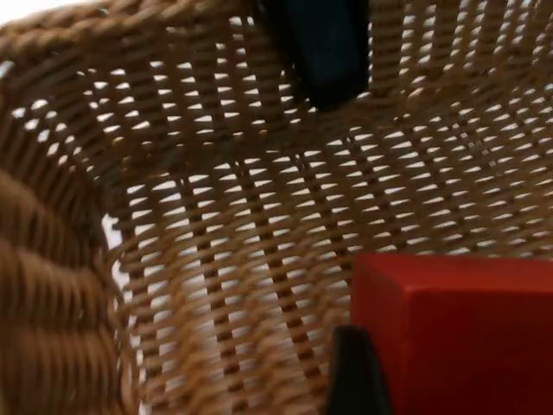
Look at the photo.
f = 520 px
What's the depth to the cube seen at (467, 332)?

9.3 cm

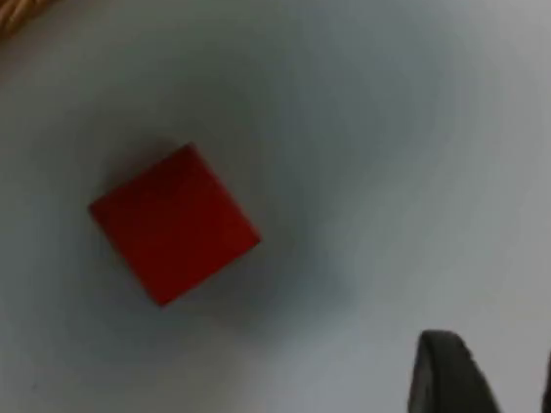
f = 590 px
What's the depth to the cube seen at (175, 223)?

23.3 cm

